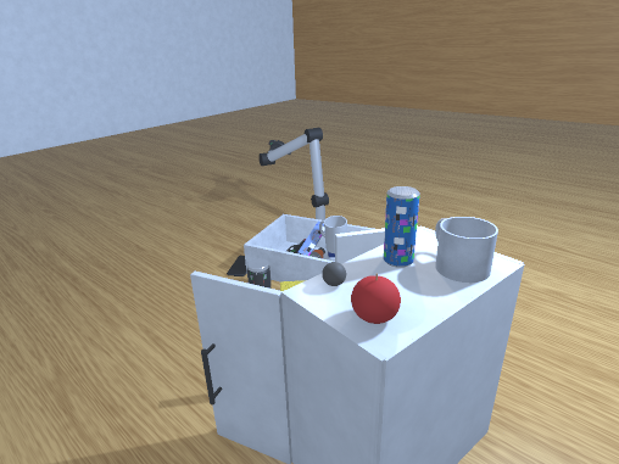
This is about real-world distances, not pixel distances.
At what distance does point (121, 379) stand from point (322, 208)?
101.8 centimetres

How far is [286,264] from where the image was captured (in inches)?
56.48

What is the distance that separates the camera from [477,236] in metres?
0.74

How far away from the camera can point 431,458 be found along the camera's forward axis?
75.2 centimetres

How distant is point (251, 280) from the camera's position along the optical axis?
4.564 ft

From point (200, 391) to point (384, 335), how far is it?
635 millimetres

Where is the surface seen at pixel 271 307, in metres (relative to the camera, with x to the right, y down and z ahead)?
(-0.065, 0.125, 0.691)

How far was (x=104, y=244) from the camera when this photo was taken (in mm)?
1786

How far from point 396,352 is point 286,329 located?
215mm

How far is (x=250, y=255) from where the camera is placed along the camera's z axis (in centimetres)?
148.9

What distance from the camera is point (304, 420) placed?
0.76m

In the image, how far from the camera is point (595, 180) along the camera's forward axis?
2.33 m

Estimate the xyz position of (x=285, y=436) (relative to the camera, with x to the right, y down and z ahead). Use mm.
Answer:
(-48, 399, 816)

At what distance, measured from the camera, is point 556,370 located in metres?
1.08

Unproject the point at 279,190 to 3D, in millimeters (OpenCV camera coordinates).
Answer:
(-172, -228, 2343)
